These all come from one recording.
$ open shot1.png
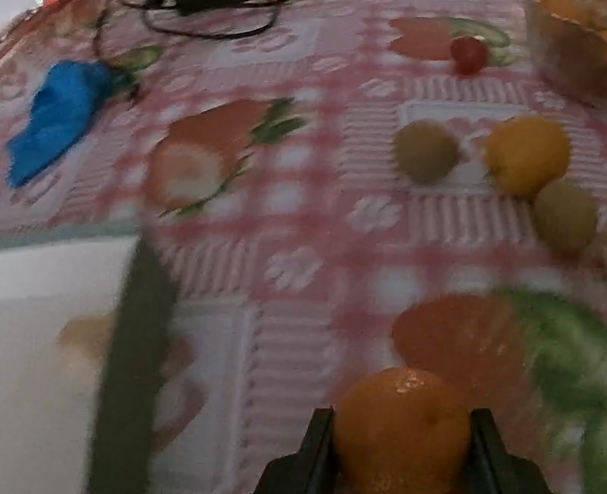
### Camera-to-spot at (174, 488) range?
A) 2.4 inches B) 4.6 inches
B) 4.6 inches

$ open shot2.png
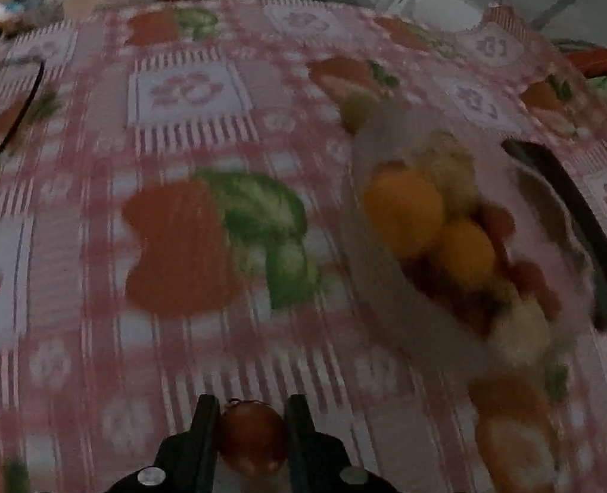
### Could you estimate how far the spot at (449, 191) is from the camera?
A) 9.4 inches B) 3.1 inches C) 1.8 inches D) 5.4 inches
D) 5.4 inches

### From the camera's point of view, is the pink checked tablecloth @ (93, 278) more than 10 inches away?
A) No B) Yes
A) No

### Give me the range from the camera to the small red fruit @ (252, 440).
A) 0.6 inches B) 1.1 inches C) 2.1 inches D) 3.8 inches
D) 3.8 inches

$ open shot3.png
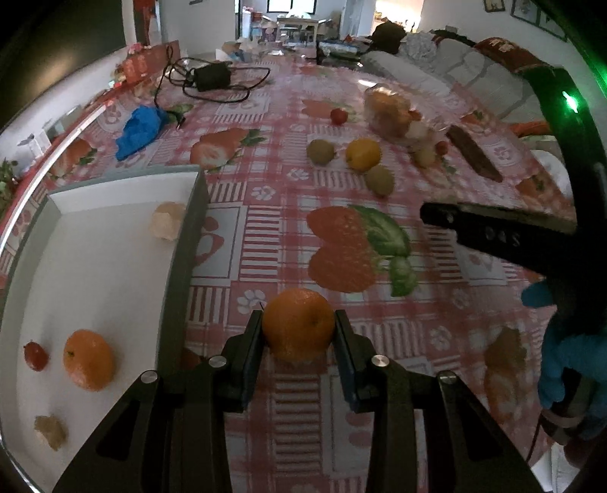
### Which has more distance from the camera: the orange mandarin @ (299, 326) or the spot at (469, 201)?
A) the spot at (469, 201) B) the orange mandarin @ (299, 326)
A) the spot at (469, 201)

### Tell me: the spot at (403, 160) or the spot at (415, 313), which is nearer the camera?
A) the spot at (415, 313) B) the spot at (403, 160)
A) the spot at (415, 313)

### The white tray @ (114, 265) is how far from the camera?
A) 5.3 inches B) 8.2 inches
A) 5.3 inches

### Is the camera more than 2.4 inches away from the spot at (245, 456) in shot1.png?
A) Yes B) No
A) Yes

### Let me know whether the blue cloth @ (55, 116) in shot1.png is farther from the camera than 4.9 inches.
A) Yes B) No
A) Yes

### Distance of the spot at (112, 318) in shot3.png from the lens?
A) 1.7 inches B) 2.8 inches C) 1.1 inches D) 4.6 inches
D) 4.6 inches

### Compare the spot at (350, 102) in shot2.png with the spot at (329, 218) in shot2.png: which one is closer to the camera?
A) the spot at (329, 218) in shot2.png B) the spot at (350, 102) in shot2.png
A) the spot at (329, 218) in shot2.png

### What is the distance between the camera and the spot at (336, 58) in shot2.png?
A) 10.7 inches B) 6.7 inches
A) 10.7 inches

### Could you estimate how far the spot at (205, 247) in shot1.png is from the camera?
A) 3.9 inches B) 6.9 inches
B) 6.9 inches

